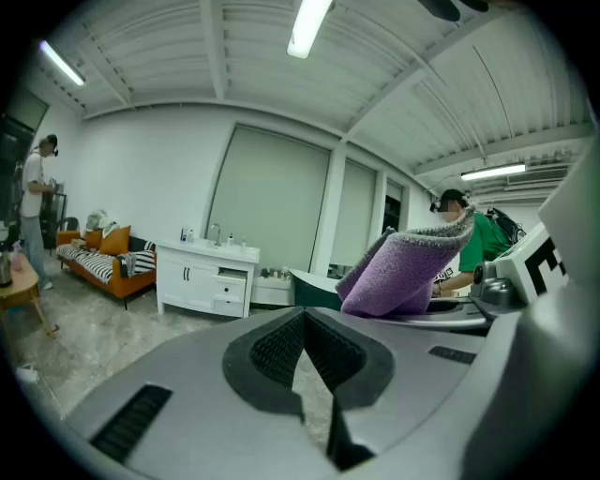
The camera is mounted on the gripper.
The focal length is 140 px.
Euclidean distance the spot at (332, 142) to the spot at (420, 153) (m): 1.6
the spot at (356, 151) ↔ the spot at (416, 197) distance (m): 1.8
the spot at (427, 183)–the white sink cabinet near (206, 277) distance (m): 4.2
